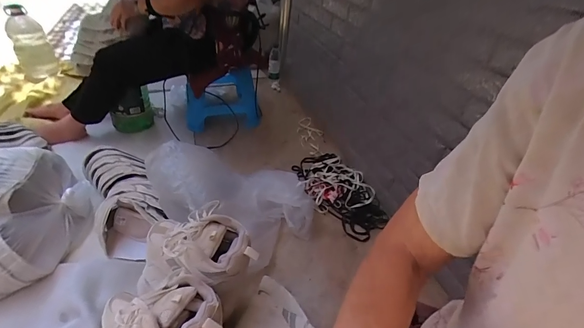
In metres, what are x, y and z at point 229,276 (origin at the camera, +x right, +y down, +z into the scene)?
(-0.110, 0.198, 0.560)

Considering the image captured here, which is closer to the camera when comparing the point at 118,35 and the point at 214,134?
the point at 118,35

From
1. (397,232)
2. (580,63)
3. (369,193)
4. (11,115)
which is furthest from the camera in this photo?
(11,115)

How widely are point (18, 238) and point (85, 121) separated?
31.22 inches

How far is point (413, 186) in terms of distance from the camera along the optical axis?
105.6cm

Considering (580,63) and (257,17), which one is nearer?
(580,63)

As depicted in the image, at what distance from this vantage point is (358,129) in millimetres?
1024

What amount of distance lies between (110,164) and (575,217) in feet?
3.468

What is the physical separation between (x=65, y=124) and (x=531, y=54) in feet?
5.028

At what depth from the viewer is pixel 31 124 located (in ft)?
4.201

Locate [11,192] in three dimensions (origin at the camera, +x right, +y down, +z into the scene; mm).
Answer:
(-684, 70, 777)

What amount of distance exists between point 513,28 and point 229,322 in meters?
0.834

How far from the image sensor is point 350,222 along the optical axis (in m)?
1.046

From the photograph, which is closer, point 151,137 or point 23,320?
point 23,320

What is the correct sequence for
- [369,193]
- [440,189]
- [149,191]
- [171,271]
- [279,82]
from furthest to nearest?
[279,82] > [369,193] > [149,191] > [171,271] > [440,189]

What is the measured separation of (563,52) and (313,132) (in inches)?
51.36

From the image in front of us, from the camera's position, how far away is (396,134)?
1.037 metres

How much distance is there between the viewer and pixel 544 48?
23.4cm

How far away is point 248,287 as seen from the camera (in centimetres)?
83.3

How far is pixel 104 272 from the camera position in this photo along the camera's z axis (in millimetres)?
810

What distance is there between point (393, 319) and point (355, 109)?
0.759 m

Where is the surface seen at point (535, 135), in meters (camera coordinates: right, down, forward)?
(0.171, -0.020, 0.223)

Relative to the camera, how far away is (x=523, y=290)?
0.741ft
